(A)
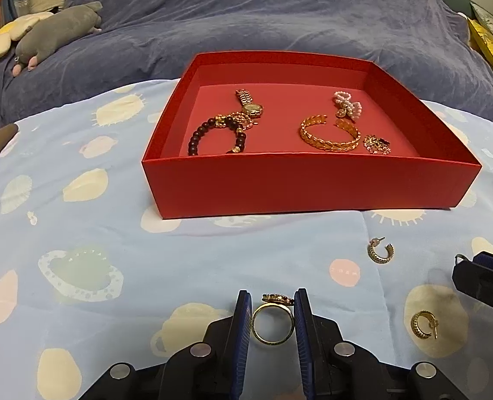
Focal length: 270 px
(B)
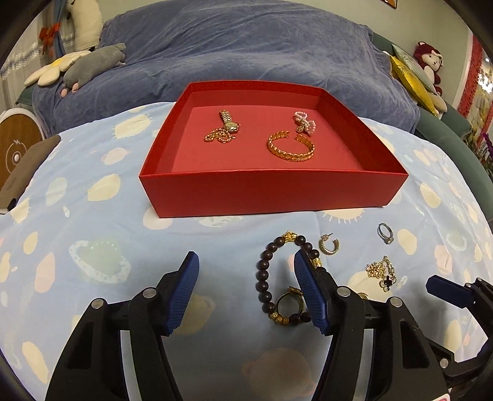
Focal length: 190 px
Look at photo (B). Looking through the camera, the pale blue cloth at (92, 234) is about 0.134 m away.
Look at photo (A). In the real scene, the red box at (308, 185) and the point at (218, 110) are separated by 0.171 m, point to point.
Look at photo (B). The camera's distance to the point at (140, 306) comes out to 0.062 m.
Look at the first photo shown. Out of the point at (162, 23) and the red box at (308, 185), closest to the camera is the red box at (308, 185).
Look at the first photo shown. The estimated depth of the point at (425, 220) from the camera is 0.175 m.
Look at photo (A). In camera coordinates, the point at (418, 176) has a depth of 0.156 m.
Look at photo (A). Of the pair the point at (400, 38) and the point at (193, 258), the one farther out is the point at (400, 38).
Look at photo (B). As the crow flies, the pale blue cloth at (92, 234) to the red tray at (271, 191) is 0.167 m.
